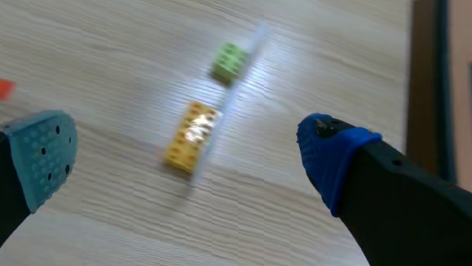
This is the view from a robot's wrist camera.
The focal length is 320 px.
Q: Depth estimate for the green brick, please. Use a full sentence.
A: Along the camera's viewing axis, the green brick is 346 millimetres out.
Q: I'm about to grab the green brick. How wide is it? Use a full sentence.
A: To fit around the green brick, the fingers should spread 29 millimetres.
